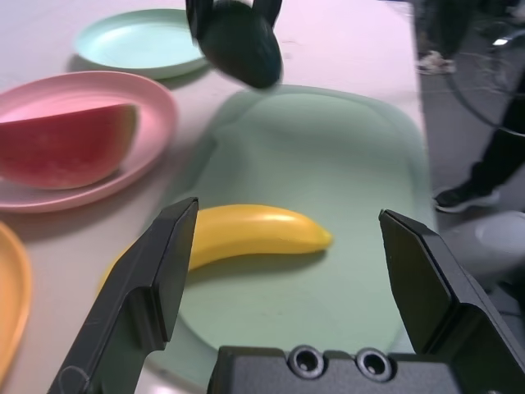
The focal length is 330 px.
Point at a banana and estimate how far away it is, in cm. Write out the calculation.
Location: (247, 233)
Edge pixels: (254, 204), (261, 254)
Span in pixels = √((261 − 254)² + (254 − 204)²) = 50 px
Actual span ≈ 3.4 cm
Depth = focal length × actual span / span in pixels = 330 × 3.4 / 50 = 22.4 cm
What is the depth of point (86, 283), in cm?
21.9
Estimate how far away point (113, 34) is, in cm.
45.5
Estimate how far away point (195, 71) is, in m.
0.42
